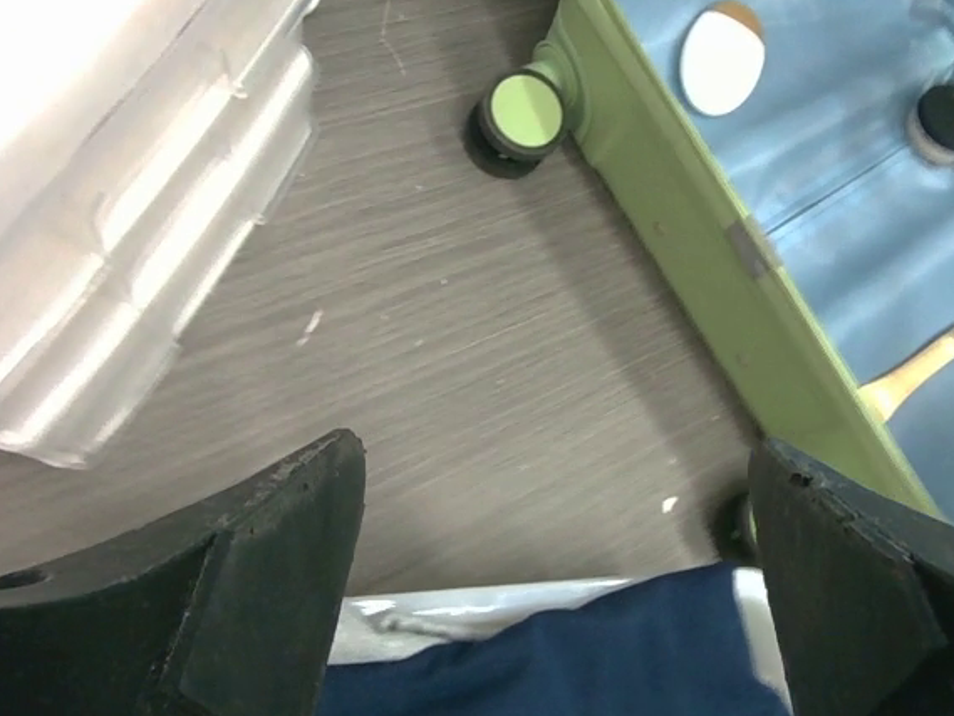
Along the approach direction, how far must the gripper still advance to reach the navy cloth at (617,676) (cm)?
~0.8cm
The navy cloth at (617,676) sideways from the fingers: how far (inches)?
right 0.9in
